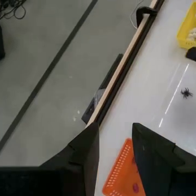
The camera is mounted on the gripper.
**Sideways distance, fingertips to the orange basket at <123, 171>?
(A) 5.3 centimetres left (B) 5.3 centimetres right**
(B)

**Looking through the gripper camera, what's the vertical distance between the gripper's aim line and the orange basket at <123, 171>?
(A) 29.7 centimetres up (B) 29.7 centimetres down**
(B)

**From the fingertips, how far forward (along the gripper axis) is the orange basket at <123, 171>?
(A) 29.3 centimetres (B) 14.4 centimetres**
(A)

